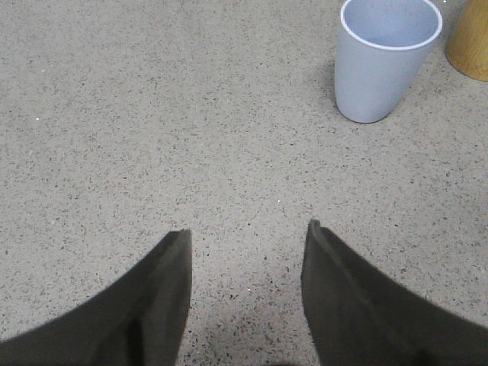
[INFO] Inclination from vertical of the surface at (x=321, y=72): 90 degrees
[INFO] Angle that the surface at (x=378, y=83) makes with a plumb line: 7 degrees
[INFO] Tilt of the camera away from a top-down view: 30 degrees
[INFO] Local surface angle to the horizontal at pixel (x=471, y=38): 89 degrees
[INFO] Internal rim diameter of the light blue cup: 6.9 cm
